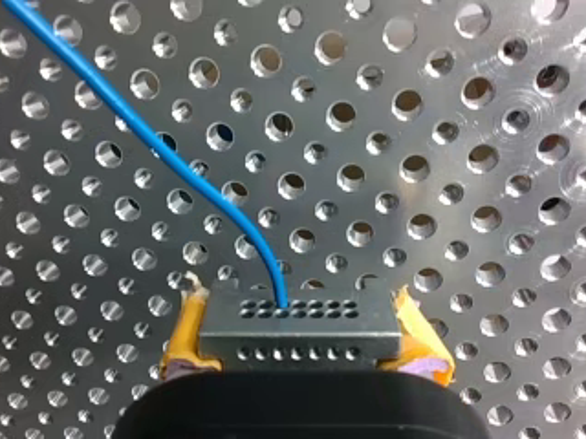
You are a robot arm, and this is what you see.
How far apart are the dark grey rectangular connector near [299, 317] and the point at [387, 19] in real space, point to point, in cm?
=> 9.2 cm
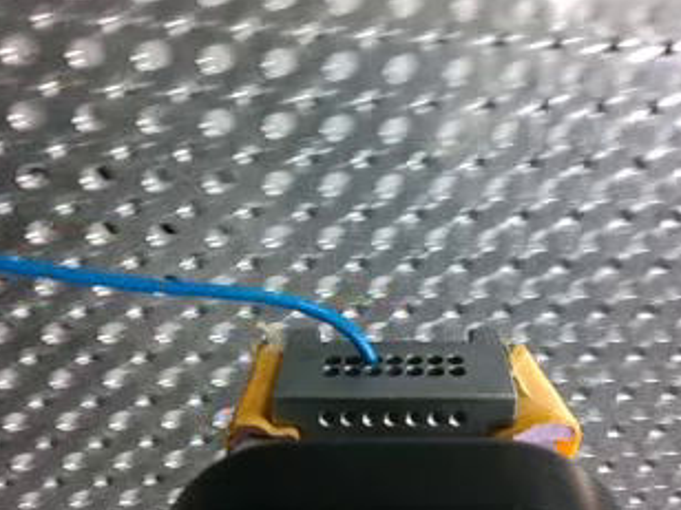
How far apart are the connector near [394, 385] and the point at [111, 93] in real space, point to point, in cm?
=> 15.6 cm
